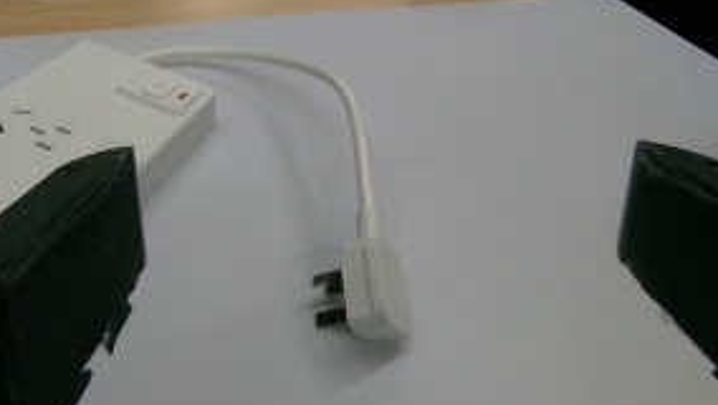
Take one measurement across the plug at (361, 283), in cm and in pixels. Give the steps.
True span ≈ 3.6 cm
Edges: (359, 241), (365, 337)
Span in pixels = √((365 − 359)² + (337 − 241)²) = 96 px
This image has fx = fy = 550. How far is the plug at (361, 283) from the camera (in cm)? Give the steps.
Distance = focal length × true span ÷ span in pixels = 550 × 3.6 ÷ 96 = 20.6 cm
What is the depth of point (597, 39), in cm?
52.7
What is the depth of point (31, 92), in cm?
26.9
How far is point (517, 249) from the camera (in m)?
0.289
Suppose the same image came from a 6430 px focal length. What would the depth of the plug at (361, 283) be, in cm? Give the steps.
Distance = focal length × true span ÷ span in pixels = 6430 × 3.6 ÷ 96 = 241.1 cm
